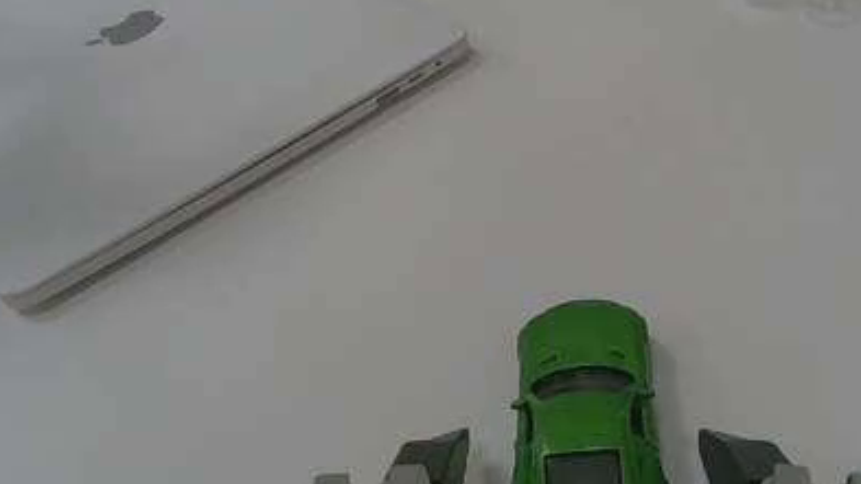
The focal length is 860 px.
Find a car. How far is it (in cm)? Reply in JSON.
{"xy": [586, 421], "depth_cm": 19.9}
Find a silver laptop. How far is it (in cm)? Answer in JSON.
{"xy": [123, 82], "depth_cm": 37.2}
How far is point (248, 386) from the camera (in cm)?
25.2
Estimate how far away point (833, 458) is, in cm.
20.7
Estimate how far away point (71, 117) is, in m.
0.360
